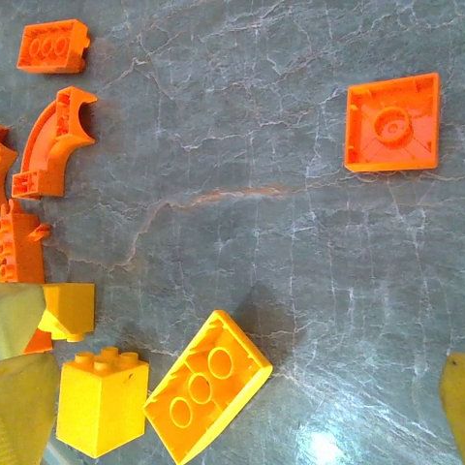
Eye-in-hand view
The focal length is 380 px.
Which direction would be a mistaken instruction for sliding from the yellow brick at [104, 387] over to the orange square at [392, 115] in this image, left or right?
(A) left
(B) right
(A)
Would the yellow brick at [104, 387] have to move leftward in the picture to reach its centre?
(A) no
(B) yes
(A)
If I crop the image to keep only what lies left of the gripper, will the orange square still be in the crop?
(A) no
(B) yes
(A)
